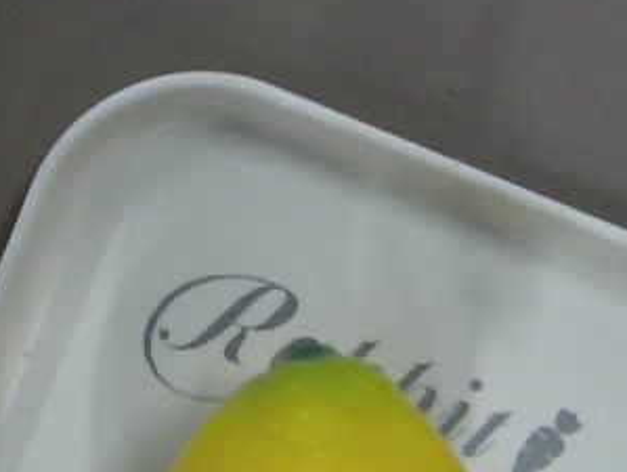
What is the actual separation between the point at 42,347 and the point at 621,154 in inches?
4.78

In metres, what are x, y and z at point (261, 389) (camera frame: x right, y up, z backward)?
(-0.008, -0.024, -0.154)

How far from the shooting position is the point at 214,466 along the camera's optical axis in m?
0.14

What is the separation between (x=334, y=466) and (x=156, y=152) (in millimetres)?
77

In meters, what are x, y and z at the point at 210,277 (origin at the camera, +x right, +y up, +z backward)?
(-0.020, -0.008, -0.192)

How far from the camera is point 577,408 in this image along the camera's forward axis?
0.20m

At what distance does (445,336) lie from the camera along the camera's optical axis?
0.19 meters

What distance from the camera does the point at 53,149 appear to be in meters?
0.18

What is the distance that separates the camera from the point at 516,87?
196mm

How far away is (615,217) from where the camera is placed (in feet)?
0.65

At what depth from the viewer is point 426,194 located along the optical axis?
191 mm

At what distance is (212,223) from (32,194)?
0.116 feet

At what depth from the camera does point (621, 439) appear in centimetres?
19.8

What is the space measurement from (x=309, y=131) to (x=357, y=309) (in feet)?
0.12

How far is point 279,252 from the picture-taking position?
0.19 m

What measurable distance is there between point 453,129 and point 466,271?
28mm

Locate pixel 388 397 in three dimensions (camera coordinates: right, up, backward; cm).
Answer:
(1.2, -2.5, -15.4)
